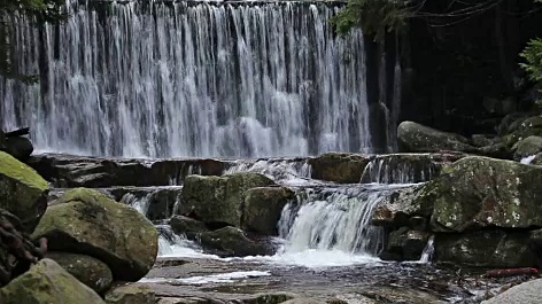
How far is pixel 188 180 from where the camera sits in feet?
50.5

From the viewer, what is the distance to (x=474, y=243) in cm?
1226

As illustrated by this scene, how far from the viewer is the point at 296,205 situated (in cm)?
1466

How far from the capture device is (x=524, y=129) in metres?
19.3

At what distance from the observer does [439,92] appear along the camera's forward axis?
2528 cm

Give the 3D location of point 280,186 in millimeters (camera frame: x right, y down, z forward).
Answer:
(186, 655, 15114)

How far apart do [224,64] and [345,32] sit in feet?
18.6

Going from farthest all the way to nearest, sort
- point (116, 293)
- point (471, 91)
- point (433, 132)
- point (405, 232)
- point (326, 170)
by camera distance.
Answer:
point (471, 91)
point (433, 132)
point (326, 170)
point (405, 232)
point (116, 293)

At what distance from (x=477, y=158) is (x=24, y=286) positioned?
30.2 ft

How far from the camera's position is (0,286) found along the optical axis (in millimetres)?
5388

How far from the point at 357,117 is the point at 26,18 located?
10.5 metres

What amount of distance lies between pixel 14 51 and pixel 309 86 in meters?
8.95

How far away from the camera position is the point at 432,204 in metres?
12.7

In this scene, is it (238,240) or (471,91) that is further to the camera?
(471,91)

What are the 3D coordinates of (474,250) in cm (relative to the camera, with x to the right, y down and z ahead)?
(315, 153, 1222)

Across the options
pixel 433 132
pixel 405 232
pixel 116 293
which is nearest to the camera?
pixel 116 293

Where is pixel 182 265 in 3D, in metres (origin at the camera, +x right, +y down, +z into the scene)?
(-1.38, 1.76, 12.35)

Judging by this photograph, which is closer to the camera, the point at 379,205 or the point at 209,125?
the point at 379,205

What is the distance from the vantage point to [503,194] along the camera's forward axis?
1221cm

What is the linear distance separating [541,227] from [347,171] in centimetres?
577

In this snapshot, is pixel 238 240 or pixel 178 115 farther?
pixel 178 115

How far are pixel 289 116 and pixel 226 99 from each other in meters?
2.04

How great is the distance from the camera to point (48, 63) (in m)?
23.7
